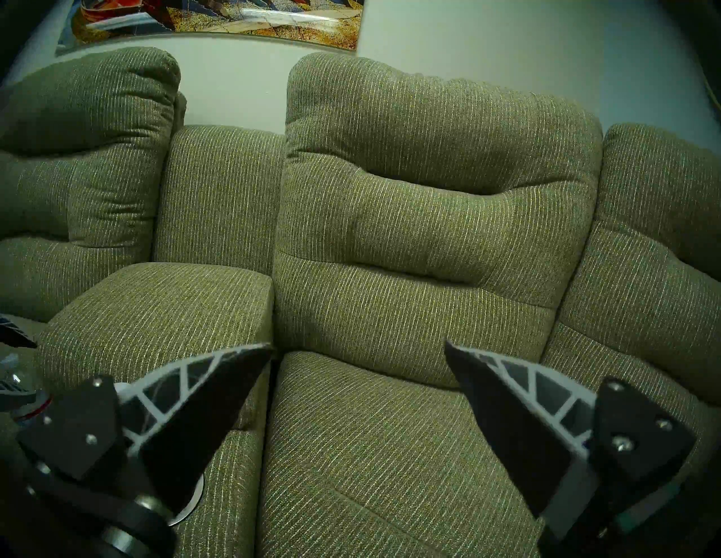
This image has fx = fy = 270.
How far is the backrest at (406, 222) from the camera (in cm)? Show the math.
Actual span ≈ 62.6 cm
Opposite edges: (281, 197), (578, 258)
Span in pixels = √((578 − 281)² + (258 − 197)²) = 303 px
Depth = focal length × actual span / span in pixels = 270 × 62.6 / 303 = 55.8 cm
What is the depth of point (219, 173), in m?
0.628
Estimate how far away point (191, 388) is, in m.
0.071
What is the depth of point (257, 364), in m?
0.100
